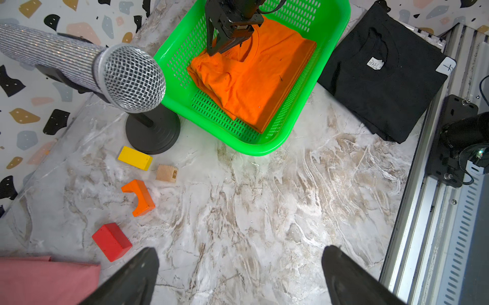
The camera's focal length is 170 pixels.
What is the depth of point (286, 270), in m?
0.33
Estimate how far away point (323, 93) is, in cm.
40.7
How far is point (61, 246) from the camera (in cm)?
32.0
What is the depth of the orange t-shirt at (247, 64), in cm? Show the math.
Real size ≈ 23.6 cm
Opposite edges: (220, 107), (276, 21)
Size in the image = sqrt((276 - 220)^2 + (107 - 21)^2) = 103 px
Distance from the camera = focal length * real size / size in the image = 170 * 23.6 / 103 = 39.0 cm
